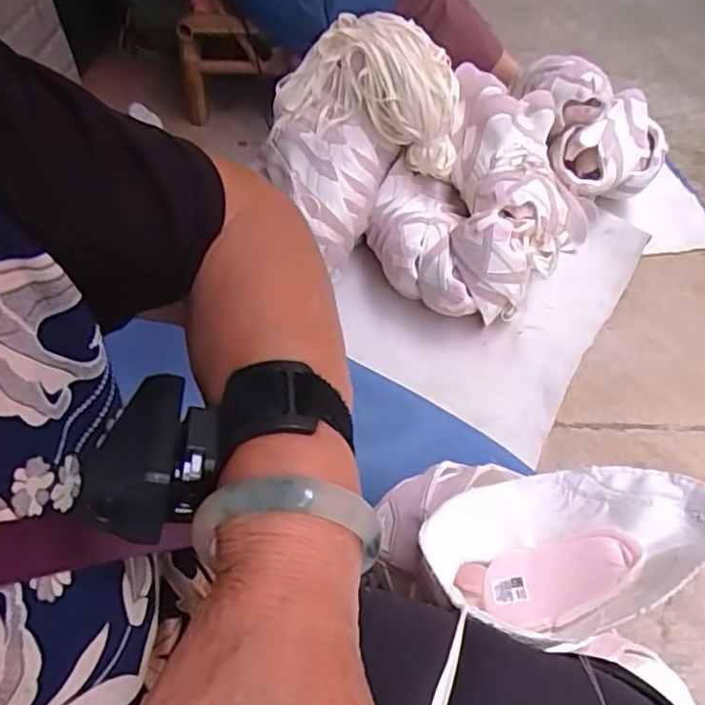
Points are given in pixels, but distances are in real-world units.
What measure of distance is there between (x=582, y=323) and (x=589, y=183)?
29.8cm

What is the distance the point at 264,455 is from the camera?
0.22m

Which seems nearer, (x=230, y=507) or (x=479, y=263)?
(x=230, y=507)

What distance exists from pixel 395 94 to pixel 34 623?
100.4cm

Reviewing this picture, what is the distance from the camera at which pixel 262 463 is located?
218 millimetres

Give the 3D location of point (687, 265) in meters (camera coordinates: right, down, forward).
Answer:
(0.676, -0.175, 1.275)

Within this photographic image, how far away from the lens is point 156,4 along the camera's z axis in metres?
1.67

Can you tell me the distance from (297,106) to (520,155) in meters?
0.38

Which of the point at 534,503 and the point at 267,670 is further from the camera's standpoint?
the point at 534,503

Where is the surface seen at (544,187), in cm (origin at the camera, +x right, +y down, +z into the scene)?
(32.3, -27.6, 108.3)

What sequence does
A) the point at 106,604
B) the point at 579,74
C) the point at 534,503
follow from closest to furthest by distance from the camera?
the point at 106,604 → the point at 534,503 → the point at 579,74

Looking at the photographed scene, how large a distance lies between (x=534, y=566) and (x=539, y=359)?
66.7 cm

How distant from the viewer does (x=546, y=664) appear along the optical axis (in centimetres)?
37.5

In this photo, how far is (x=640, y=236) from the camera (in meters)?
1.23

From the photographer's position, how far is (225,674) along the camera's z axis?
16.4cm

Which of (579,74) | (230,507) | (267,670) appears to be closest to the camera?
(267,670)

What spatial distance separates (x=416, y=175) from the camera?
1.19 meters

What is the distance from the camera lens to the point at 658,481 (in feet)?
1.52

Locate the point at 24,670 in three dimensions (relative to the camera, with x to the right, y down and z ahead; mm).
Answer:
(-105, 102, 207)

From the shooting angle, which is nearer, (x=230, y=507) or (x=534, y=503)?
(x=230, y=507)

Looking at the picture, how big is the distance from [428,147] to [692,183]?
72.8 centimetres

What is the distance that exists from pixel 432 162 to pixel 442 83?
122 mm

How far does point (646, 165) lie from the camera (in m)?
1.27
